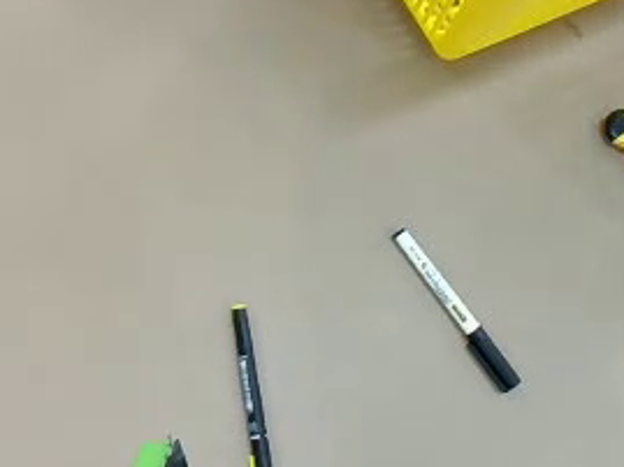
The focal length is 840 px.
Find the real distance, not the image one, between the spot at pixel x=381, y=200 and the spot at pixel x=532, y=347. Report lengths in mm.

~153 mm

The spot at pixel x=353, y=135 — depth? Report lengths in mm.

~607 mm

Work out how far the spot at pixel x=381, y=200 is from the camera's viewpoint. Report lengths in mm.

~597 mm

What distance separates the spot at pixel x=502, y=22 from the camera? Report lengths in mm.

~584 mm

